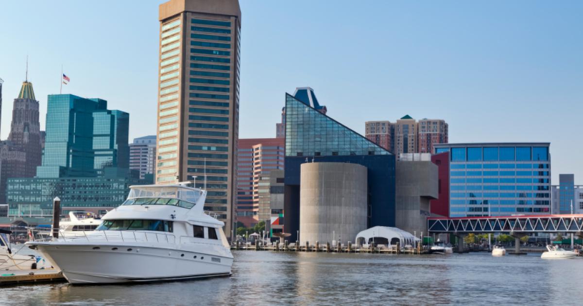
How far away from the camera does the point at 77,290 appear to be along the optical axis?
41250 mm

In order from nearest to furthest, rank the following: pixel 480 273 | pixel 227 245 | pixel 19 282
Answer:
pixel 19 282 < pixel 227 245 < pixel 480 273

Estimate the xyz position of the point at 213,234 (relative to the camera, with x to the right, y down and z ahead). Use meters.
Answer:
(-5.48, 5.70, 51.22)

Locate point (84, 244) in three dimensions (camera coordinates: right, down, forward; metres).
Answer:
(-11.55, 5.09, 40.62)

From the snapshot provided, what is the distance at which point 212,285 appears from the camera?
47.1 meters

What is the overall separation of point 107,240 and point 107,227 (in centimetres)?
340

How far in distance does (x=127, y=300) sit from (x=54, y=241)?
7071 mm

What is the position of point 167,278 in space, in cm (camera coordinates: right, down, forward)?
(-772, 779, 4531)

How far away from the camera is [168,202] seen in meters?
48.1

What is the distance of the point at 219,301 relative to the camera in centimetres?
3969

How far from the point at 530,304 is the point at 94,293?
2488 cm

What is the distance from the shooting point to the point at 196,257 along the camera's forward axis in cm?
4828

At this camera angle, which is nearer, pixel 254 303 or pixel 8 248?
pixel 254 303

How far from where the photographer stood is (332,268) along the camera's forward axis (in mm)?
76500

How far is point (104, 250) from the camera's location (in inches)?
1624

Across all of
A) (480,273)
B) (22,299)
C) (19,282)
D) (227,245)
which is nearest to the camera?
(22,299)

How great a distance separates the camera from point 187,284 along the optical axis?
45844mm

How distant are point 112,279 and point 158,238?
3902mm

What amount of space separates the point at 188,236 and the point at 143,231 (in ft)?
12.5

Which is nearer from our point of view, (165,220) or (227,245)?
(165,220)

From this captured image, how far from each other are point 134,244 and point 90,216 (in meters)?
25.2

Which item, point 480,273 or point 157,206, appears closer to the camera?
point 157,206

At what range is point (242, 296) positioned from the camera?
142ft
